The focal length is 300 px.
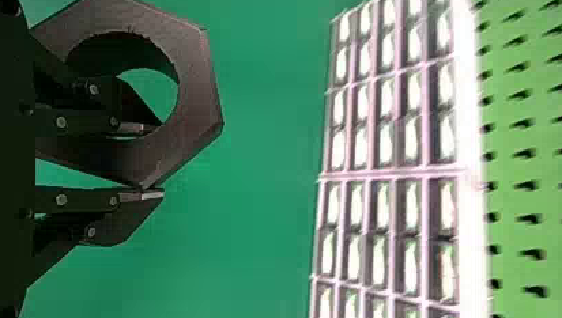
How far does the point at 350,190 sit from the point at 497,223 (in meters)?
0.230

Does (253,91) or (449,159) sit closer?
(449,159)

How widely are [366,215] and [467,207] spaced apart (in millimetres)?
132

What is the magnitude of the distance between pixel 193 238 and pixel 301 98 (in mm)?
288

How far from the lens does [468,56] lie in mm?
472

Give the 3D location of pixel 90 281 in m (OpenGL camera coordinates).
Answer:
(-0.187, -0.121, -0.285)

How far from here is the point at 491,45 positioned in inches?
20.33

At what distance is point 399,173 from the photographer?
420mm

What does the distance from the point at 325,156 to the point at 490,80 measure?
31.3 cm

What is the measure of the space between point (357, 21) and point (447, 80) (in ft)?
0.711

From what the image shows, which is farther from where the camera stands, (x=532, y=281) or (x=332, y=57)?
(x=332, y=57)

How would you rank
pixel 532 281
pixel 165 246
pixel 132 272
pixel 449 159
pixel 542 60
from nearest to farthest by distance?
pixel 132 272 < pixel 165 246 < pixel 449 159 < pixel 532 281 < pixel 542 60

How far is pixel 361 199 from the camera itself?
45.1 cm

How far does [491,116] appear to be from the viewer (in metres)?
0.490

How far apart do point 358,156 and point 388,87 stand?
4.71 inches

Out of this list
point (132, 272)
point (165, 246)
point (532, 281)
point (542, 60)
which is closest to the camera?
point (132, 272)

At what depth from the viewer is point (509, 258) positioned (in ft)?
1.405

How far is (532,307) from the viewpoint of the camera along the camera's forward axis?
39.9 cm

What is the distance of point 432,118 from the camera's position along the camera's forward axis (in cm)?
40.9

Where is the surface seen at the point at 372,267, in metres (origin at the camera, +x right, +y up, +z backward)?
(0.129, -0.153, -0.412)

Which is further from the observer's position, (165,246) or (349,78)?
(349,78)

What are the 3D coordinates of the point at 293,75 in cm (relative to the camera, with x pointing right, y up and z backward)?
(2.1, 14.1, -49.5)

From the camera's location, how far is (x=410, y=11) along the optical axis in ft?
1.535
